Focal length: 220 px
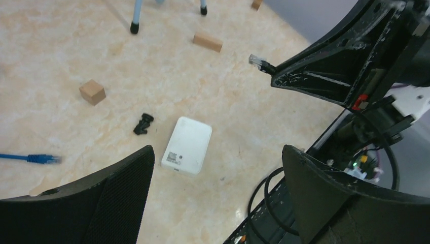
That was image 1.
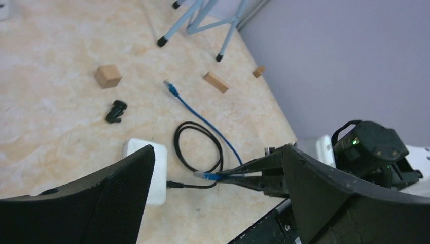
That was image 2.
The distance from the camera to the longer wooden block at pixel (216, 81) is 61.7 centimetres.
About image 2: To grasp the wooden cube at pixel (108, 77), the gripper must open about 4.0 centimetres.
